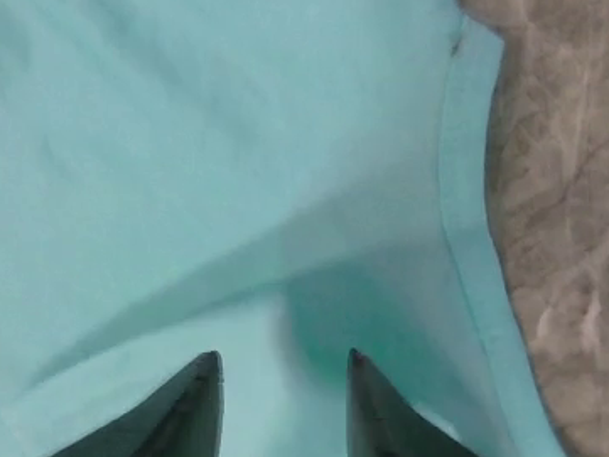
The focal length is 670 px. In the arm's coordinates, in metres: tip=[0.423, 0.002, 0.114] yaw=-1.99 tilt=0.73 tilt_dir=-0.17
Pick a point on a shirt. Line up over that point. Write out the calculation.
Shirt: at (90, 90)
Where the gripper would land: (350, 293)
Error right in the picture ≈ -0.099 m
Error up in the picture ≈ 0.075 m
Picture right, in the arm's axes = (cos(yaw), sin(yaw)) = (cos(-1.99), sin(-1.99)) = (-0.407, -0.913)
Picture up, in the arm's axes = (-sin(yaw), cos(yaw)) = (0.913, -0.407)
Move = error right × picture right + error up × picture up = -0.099 × (-0.407, -0.913) + 0.075 × (0.913, -0.407) = (0.109, 0.060) m
Goal = tip + move = (0.423, 0.002) + (0.109, 0.060) = (0.532, 0.062) m
Length of the move = √(0.109² + 0.060²) = 0.124 m
Lined up to begin with (within 0.02 m)? 0.124 ≥ 0.02, so no
